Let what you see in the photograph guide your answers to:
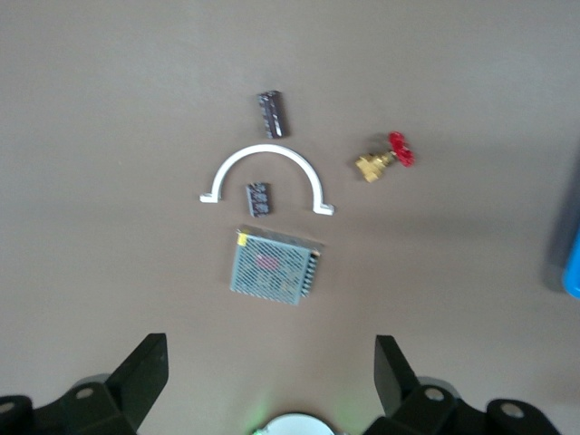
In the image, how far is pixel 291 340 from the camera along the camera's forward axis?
2.031 feet

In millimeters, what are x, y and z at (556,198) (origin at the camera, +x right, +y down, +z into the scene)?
(384, -34, 506)

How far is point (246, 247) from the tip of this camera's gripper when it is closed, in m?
0.378

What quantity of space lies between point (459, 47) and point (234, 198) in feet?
1.236

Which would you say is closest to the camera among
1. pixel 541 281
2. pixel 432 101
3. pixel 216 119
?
pixel 432 101

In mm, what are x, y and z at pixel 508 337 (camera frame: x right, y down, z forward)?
(361, 194, 582)

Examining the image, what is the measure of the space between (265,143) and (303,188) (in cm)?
8.7

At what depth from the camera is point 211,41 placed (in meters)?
0.479

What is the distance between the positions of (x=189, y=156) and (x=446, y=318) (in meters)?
0.489

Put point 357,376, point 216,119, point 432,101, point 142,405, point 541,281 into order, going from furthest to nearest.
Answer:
point 357,376 → point 541,281 → point 216,119 → point 432,101 → point 142,405

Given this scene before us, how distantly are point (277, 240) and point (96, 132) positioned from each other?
1.057 feet

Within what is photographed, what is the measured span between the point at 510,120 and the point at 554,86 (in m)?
0.064

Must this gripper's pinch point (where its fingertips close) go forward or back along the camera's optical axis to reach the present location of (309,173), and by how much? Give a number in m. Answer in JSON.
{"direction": "forward", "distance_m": 0.338}

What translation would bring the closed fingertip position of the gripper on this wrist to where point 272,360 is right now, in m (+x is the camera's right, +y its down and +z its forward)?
(-0.027, 0.190, 0.471)

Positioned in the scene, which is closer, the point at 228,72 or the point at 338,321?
the point at 228,72

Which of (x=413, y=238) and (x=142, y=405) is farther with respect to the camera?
(x=413, y=238)

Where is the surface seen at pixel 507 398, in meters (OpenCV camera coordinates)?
(0.381, 0.315, 0.619)

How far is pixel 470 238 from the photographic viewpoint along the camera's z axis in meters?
0.535

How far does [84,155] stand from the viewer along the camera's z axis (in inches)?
21.44

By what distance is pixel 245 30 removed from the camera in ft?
1.547

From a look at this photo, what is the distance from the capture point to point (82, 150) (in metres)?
0.543

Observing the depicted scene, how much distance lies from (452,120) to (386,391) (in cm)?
44.9

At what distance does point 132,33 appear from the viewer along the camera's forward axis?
48.4cm

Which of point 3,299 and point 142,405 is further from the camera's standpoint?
point 3,299

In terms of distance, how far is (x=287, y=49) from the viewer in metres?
0.475

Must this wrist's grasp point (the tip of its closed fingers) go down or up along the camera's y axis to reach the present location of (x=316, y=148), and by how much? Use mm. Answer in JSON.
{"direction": "up", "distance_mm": 169}

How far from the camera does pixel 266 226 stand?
557 millimetres
